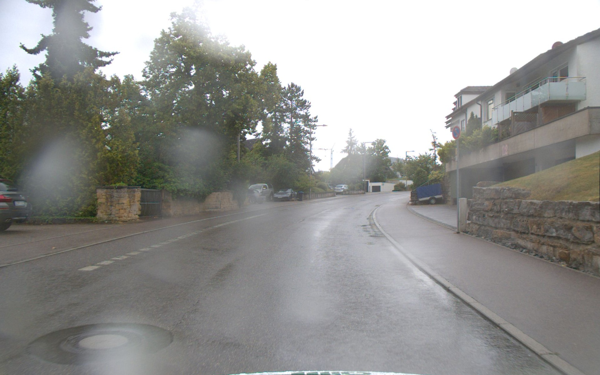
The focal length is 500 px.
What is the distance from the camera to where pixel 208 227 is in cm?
1825

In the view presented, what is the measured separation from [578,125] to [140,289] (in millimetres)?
16662

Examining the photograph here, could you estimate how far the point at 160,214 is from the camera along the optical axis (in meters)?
22.8

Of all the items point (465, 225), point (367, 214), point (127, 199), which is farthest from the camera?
point (367, 214)

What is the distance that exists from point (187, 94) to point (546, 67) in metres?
21.5

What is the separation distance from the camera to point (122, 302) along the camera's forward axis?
6.55 metres

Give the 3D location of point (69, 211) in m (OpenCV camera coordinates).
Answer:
(-8.76, 0.97, 18.80)

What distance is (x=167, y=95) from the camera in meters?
26.9

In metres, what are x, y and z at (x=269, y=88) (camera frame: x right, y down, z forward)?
(-1.99, -5.21, 28.66)

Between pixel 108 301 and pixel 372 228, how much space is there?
13399 millimetres

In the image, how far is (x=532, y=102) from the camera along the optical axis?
1129 inches

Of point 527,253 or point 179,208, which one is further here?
point 179,208

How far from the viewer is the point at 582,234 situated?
9094 mm

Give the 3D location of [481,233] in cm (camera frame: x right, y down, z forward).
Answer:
(520, 138, 1486)

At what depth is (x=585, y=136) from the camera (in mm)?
18540

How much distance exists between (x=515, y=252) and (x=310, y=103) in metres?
54.0

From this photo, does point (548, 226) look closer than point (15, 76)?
Yes

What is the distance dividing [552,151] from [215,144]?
1763cm

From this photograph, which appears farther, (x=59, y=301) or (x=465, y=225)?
(x=465, y=225)

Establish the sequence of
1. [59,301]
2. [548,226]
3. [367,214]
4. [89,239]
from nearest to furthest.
[59,301] < [548,226] < [89,239] < [367,214]

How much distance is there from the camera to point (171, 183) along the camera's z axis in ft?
75.9

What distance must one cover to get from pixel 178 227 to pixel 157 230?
1550 millimetres

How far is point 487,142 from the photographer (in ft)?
96.9
